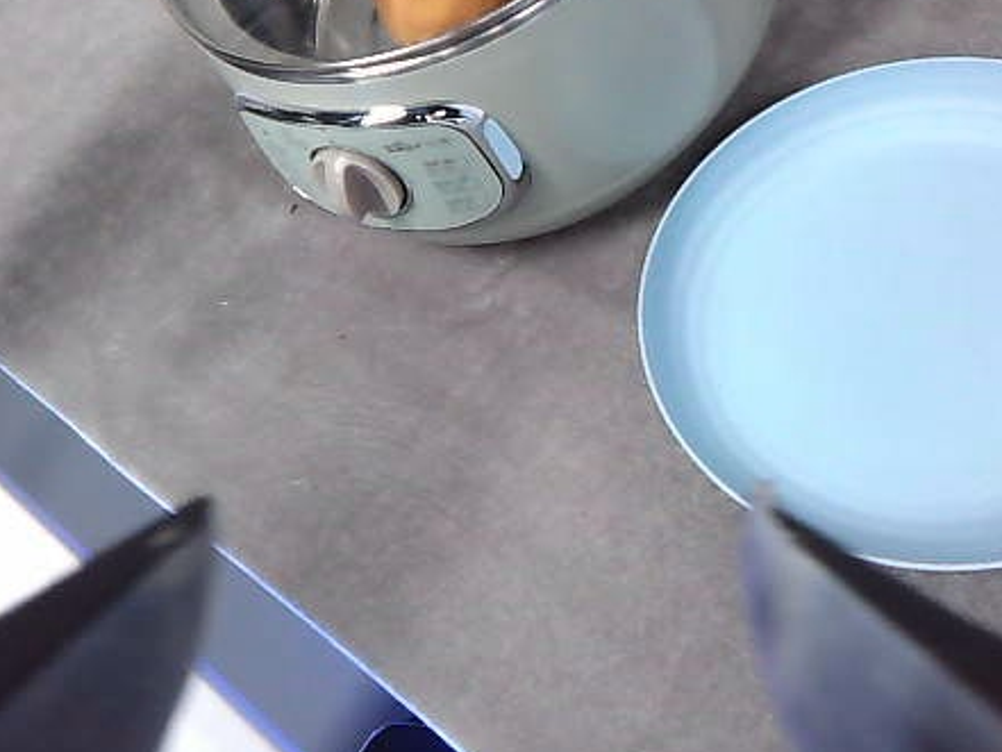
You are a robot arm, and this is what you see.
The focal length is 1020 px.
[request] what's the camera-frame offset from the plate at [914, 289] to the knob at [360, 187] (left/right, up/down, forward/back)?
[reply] left by 20.9 centimeters, up by 4.0 centimeters, forward by 1.2 centimeters
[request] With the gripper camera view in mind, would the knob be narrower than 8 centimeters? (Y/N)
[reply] Y
